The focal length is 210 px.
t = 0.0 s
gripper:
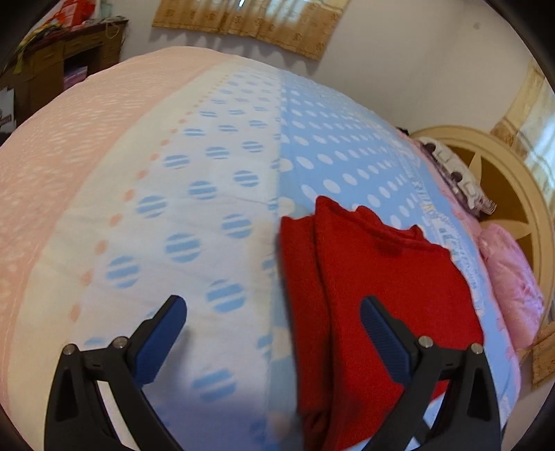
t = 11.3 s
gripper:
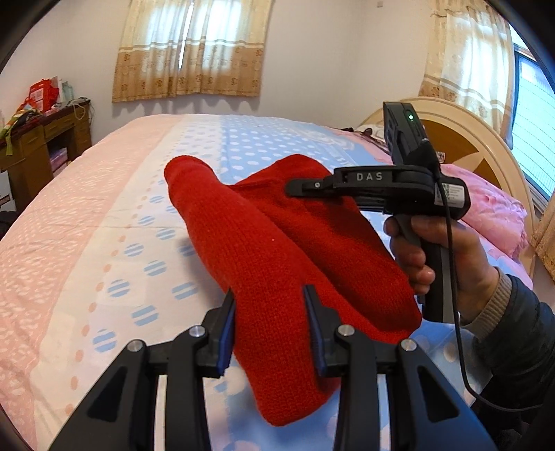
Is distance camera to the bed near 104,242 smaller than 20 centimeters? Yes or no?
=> no
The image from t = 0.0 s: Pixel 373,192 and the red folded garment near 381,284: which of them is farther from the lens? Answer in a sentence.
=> Pixel 373,192 is further away.
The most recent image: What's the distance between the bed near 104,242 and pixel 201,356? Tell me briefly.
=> Roughly 29.6 centimeters in a straight line.
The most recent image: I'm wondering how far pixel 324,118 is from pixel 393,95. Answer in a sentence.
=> They're about 93.7 centimeters apart.
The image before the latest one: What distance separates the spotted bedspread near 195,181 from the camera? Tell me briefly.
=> Somewhere near 21.3 centimeters.
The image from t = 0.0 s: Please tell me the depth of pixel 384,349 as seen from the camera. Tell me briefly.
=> 7.5 centimeters from the camera.
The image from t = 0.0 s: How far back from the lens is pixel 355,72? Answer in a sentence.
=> I'd say 138.8 centimeters.
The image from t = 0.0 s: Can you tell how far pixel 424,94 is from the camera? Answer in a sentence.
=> I'd say 124.3 centimeters.
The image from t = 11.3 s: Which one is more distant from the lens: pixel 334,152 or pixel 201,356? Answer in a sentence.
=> Pixel 334,152 is the more distant one.
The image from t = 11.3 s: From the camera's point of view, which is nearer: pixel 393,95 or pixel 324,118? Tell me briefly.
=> Pixel 393,95, by the look of it.
